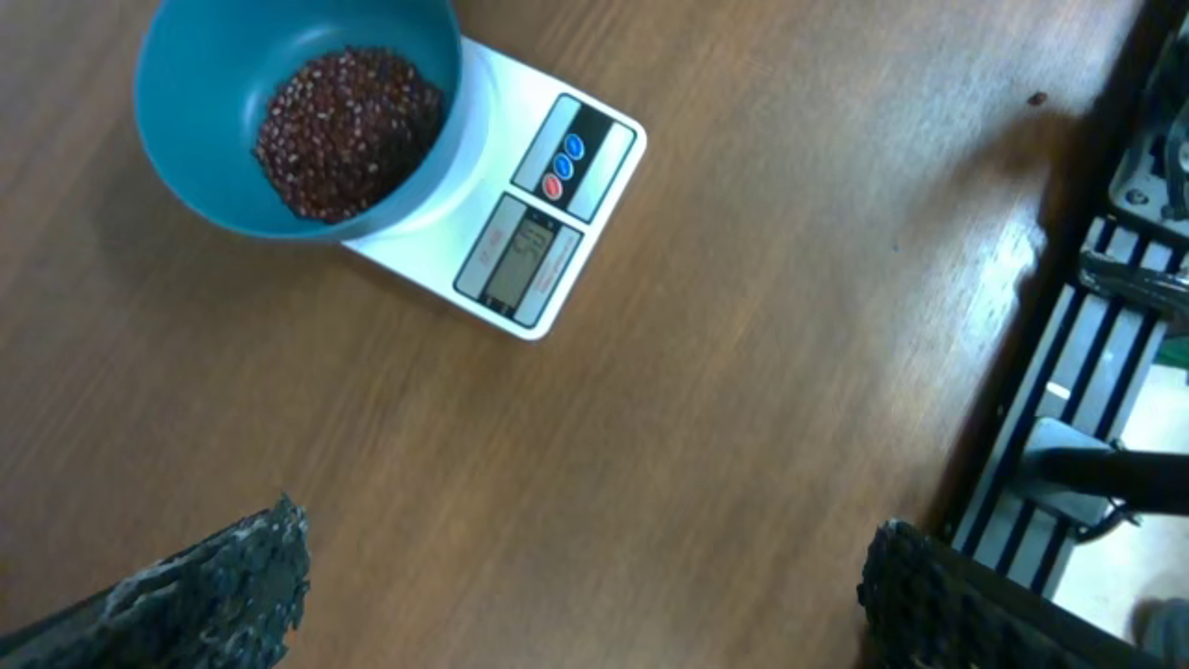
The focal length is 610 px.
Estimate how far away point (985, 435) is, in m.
0.356
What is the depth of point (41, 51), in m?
0.423
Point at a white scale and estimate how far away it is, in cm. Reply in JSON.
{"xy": [493, 244], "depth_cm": 36.5}
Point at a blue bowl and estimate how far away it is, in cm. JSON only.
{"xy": [225, 47], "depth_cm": 33.6}
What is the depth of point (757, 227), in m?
0.382
